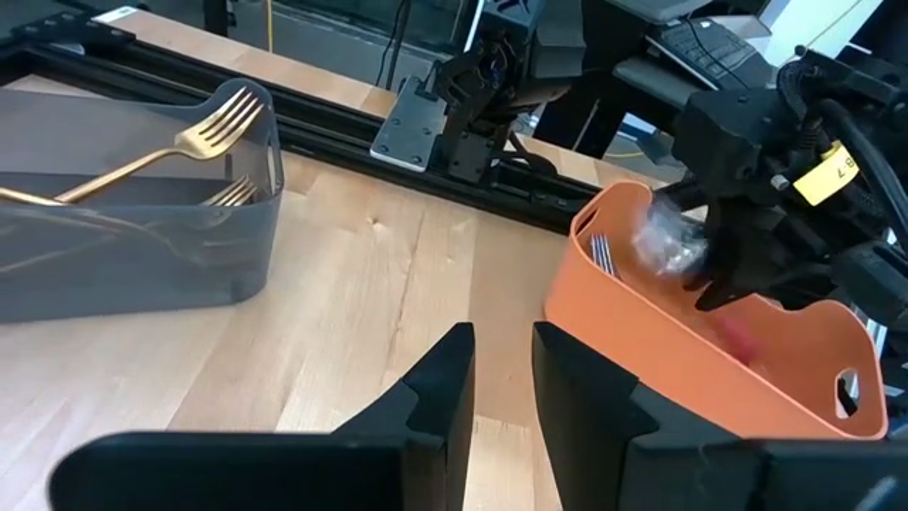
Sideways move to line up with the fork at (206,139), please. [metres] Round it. left: 0.17 m
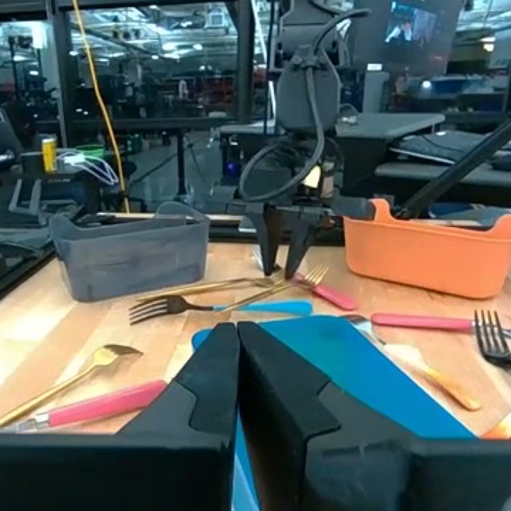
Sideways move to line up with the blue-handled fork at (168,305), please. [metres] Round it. left: 0.04 m
